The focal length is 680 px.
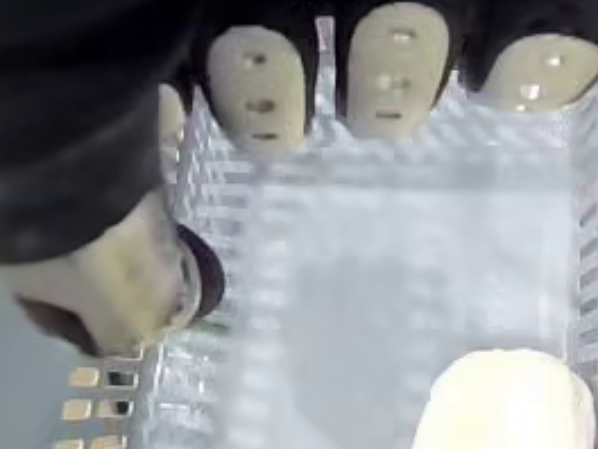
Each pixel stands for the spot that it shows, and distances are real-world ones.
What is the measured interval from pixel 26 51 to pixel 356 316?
30.9cm

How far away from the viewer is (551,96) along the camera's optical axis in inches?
3.71

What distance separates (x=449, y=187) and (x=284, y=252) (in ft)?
0.30

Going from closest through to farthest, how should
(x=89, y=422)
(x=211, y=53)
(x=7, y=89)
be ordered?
(x=7, y=89)
(x=211, y=53)
(x=89, y=422)

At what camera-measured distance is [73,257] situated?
77 mm

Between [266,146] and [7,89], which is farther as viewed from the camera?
[266,146]

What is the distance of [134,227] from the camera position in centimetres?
8.0

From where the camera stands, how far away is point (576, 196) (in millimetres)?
330

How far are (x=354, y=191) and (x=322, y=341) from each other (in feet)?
0.26

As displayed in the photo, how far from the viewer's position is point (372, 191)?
365mm

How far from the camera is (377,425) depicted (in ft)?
1.11

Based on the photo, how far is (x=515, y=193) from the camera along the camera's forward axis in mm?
345

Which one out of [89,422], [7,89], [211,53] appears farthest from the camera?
[89,422]

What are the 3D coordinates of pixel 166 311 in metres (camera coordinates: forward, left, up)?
(0.098, 0.019, -0.012)

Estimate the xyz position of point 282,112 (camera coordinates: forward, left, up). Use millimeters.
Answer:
(98, 2, 16)

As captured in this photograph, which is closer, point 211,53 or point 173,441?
point 211,53

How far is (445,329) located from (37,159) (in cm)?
29.8

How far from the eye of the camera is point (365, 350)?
34.8 cm

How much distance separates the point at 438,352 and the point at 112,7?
1.001 ft

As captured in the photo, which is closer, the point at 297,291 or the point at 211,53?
the point at 211,53

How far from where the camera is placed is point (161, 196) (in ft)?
0.27

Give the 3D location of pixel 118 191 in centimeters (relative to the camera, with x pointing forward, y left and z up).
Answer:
(7.3, 1.9, 0.4)

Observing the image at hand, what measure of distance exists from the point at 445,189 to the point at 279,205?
0.09 m
